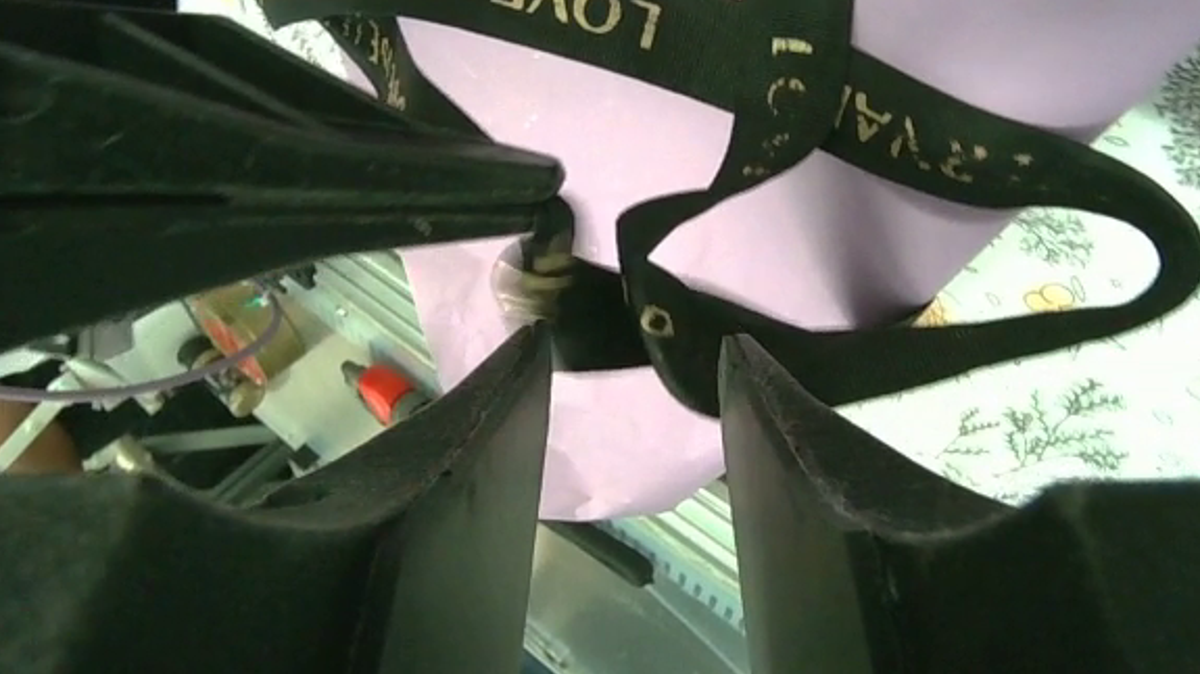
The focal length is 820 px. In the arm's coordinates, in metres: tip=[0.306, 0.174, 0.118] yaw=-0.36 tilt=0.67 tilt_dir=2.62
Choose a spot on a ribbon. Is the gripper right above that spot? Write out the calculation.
Ribbon: at (806, 57)
Spot straight below the gripper: (819, 162)
Gap right in the picture ≈ -0.007 m
Gap up in the picture ≈ 0.026 m
Picture right, in the arm's axes = (cos(yaw), sin(yaw)) = (cos(-0.36), sin(-0.36)) = (0.936, -0.352)
Picture up, in the arm's axes = (-sin(yaw), cos(yaw)) = (0.352, 0.936)
Move = gap right * picture right + gap up * picture up = -0.007 * (0.936, -0.352) + 0.026 * (0.352, 0.936) = (0.003, 0.027) m
Target = tip + move = (0.306, 0.174) + (0.003, 0.027) = (0.309, 0.201) m
Length of the move = sqrt(0.003^2 + 0.027^2) = 0.027 m
Lined up (within 0.02 m)? 0.027 >= 0.02, so no
